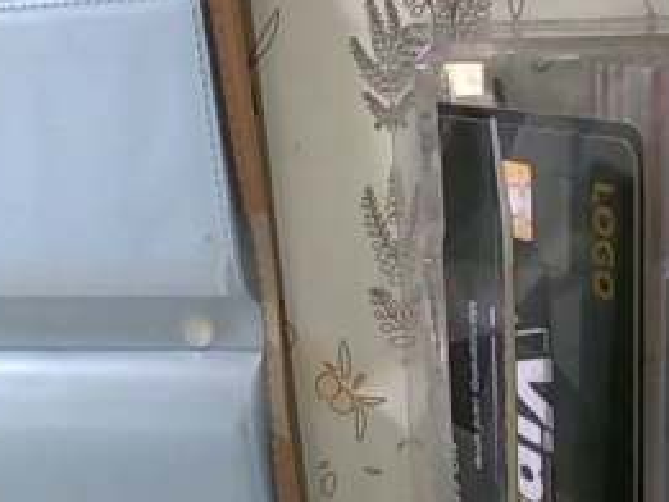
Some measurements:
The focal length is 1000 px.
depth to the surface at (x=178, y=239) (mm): 182
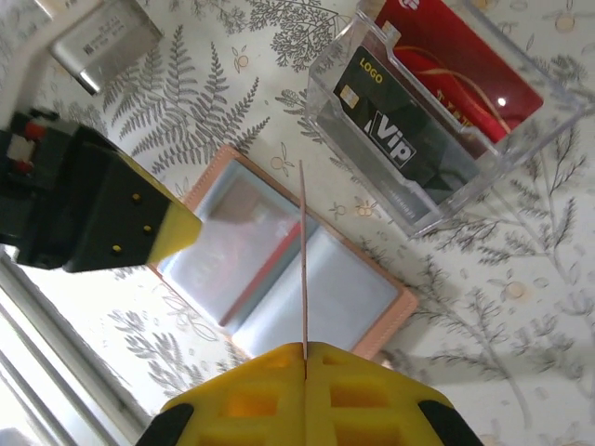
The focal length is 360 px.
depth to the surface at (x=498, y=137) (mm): 159
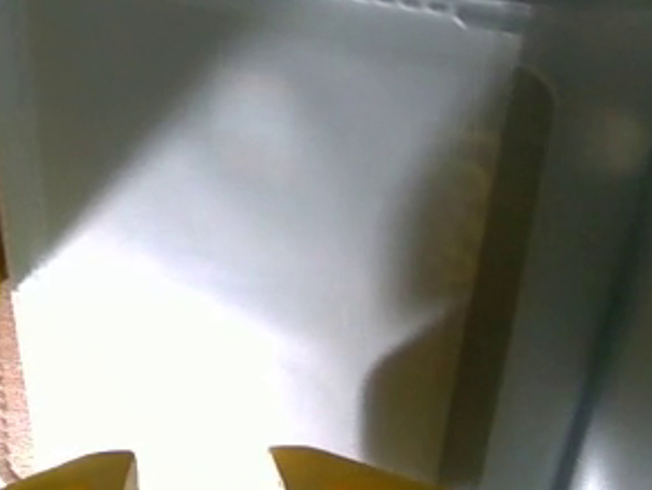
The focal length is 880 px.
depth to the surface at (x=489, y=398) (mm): 95
